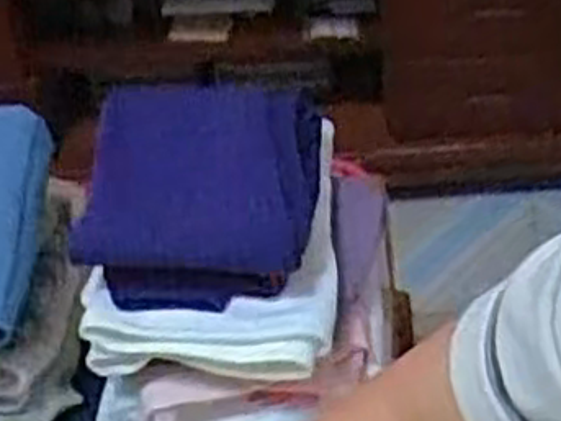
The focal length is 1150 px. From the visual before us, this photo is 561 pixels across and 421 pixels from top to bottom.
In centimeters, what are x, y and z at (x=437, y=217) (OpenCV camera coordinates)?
(27.4, 1.1, 199.5)

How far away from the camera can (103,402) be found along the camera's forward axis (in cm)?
103.8

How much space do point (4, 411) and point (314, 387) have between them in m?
0.276

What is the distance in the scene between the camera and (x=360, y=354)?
3.266 feet

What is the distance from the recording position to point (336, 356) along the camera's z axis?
3.254 ft

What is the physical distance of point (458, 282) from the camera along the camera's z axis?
182.7 centimetres

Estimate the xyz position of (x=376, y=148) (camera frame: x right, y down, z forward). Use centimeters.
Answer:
(16.5, -10.6, 196.0)

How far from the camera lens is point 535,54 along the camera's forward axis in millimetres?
1810

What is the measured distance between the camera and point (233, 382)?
97.1 centimetres

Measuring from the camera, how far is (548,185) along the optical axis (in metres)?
1.977

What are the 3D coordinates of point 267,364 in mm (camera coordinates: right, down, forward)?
(-10, 125, 938)

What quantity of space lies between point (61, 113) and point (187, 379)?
3.435ft

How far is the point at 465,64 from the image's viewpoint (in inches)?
71.59

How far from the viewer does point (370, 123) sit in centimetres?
191.6
